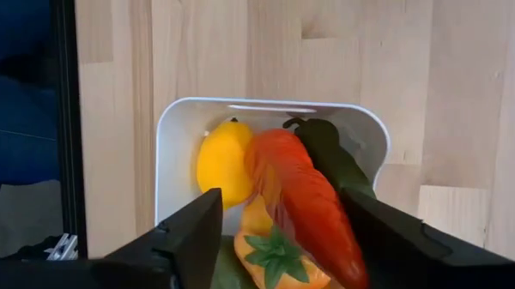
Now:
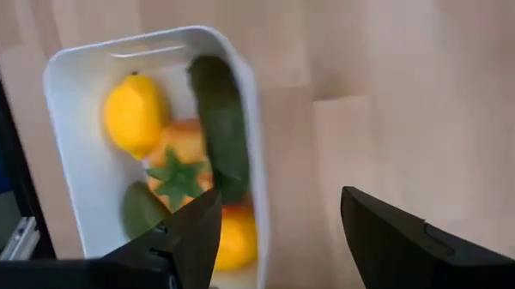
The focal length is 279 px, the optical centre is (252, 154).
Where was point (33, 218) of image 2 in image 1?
[75, 236]
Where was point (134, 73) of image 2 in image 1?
[234, 119]
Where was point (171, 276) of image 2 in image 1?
on the gripper
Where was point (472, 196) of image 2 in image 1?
out of view
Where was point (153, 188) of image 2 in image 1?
[242, 252]
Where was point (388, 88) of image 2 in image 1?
[510, 188]
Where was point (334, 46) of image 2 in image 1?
[456, 132]
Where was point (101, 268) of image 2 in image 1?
on the gripper
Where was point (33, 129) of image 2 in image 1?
[99, 147]
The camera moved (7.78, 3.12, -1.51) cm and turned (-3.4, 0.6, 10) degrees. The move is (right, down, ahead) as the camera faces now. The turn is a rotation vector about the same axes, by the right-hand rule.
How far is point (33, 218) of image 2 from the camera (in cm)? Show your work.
Same point in image 1: (75, 236)
Lens distortion: small
Corrected for the turn = (75, 236) rotated by (3.4, -0.6, -10) degrees = (90, 248)
Disparity in x = 90 - 33 = 57 px
Pixels from centre = 90 - 252 = -162 px
Depth = (focal length * move right - pixels from centre * move ahead) / disparity = (279 * 7.78 - (-162) * (-1.51)) / 57 = (2170.62 - 244.62) / 57 = 1926 / 57 = 33.8 cm
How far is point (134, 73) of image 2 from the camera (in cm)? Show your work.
Same point in image 1: (234, 119)
Lens distortion: small
Corrected for the turn = (234, 119) rotated by (3.4, -0.6, -10) degrees = (224, 106)
Disparity in x = 224 - 134 = 90 px
Pixels from centre = 224 - 252 = -28 px
Depth = (focal length * move right - pixels from centre * move ahead) / disparity = (279 * 7.78 - (-28) * (-1.51)) / 90 = (2170.62 - 42.28) / 90 = 2128.34 / 90 = 23.6 cm
